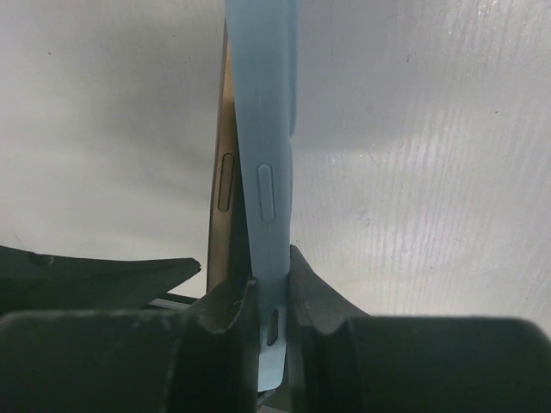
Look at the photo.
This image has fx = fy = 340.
depth reading for the spot at pixel [402, 259] (cm) = 20.7
the spot at pixel [3, 220] distance to camera (cm) = 33.9
distance between the spot at pixel [523, 151] and the spot at pixel [299, 86] (cm) = 10.7
the spot at pixel [299, 86] depth value (cm) = 16.5
the spot at pixel [326, 61] depth estimate (cm) = 15.5
the spot at pixel [510, 151] z-depth (cm) = 15.2
the spot at pixel [495, 118] distance from viewpoint (cm) = 14.6
the spot at pixel [523, 151] z-depth (cm) = 15.0
